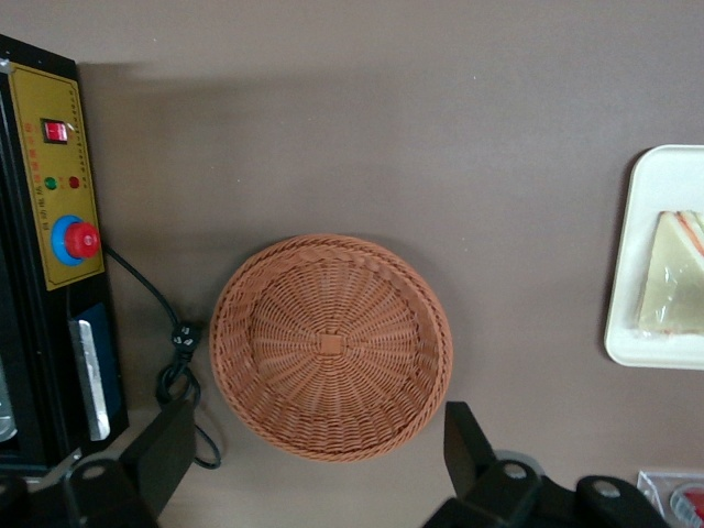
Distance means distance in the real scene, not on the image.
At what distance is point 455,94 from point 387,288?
0.782 ft

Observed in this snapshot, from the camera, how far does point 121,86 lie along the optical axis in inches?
20.04

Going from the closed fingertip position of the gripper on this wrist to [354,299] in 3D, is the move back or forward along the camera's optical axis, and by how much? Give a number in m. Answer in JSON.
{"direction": "forward", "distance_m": 0.368}

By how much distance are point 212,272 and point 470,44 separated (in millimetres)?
410

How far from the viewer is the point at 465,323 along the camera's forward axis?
0.54m

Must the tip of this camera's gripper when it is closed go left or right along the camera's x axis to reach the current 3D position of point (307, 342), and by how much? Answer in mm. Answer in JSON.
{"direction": "left", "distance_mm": 49}

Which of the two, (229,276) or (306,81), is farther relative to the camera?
(229,276)

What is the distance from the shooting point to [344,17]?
47.4cm

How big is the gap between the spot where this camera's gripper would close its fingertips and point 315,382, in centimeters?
41.3

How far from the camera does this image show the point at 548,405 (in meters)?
0.56

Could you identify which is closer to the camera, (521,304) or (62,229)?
(62,229)

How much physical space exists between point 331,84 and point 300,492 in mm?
558

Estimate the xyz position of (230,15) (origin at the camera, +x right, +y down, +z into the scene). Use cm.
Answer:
(-14.2, -29.0, 48.3)

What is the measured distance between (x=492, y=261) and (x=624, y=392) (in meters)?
0.25

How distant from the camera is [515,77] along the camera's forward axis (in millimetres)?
474

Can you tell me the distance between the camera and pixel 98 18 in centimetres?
49.4

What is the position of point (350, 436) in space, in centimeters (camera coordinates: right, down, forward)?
(-0.6, 21.6, 55.3)

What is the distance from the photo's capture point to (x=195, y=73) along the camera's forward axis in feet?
1.64

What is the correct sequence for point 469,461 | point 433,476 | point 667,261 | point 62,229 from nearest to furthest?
1. point 469,461
2. point 62,229
3. point 667,261
4. point 433,476

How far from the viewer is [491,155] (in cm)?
49.4

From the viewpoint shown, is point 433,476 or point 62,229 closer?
point 62,229

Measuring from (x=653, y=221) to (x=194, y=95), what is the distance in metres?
0.56

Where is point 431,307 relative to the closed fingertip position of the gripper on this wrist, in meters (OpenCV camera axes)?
(0.098, -0.010, 0.316)

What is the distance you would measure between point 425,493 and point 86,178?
0.61 meters

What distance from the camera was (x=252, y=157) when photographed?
20.34 inches

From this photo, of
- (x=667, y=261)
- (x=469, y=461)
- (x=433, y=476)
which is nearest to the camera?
(x=469, y=461)

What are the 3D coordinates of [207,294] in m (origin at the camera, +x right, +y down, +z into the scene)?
(-0.195, 0.032, 0.562)
